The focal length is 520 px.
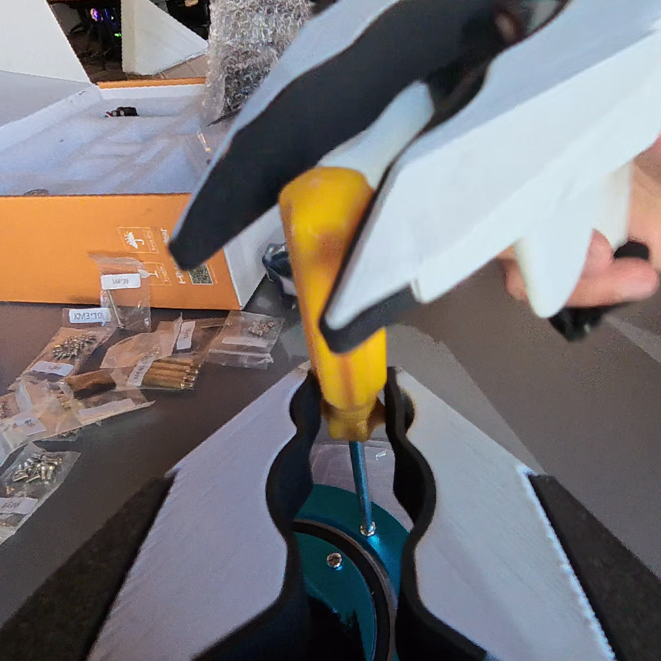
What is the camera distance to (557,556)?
7.1cm

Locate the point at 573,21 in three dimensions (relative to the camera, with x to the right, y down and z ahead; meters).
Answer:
(0.039, -0.047, 0.092)

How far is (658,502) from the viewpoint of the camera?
0.228 meters

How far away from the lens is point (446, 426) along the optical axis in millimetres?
105

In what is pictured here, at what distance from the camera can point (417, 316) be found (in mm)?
376

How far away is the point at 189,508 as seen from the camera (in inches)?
3.32

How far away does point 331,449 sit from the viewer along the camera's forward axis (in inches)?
10.99

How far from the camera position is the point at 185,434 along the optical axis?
30.2cm

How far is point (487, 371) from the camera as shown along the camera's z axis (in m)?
0.320

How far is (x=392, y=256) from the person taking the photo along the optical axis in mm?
78
